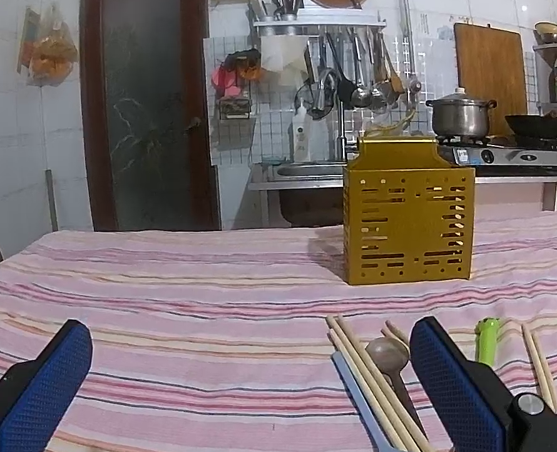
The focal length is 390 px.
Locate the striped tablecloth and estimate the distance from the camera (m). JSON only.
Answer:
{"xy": [186, 380], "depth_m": 0.263}

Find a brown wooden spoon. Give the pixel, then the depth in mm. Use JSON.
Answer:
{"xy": [388, 355], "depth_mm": 278}

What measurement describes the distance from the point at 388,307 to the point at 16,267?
477mm

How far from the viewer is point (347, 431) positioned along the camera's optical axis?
20.9 cm

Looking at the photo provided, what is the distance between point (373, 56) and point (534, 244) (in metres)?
1.32

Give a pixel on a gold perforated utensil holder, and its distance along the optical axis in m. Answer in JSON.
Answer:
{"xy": [410, 224], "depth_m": 0.411}

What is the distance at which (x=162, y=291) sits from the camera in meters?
0.41

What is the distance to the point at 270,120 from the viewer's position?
1.67 meters

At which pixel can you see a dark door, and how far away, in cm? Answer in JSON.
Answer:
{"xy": [152, 92], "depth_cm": 164.9}

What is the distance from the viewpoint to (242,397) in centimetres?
24.6

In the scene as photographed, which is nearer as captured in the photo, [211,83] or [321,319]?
[321,319]

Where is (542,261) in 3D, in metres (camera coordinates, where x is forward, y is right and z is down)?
(0.429, 0.355, 0.049)

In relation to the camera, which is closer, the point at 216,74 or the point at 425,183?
the point at 425,183

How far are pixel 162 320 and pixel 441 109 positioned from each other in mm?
1369

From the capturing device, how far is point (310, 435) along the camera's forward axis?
8.17 inches

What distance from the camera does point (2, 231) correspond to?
1.32 m

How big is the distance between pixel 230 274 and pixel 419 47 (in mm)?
1616

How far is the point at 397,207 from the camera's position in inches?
16.05

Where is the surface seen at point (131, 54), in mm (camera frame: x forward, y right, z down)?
(1596, -678, -806)

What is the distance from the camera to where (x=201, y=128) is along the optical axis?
1689mm

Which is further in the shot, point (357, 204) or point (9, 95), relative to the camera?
point (9, 95)
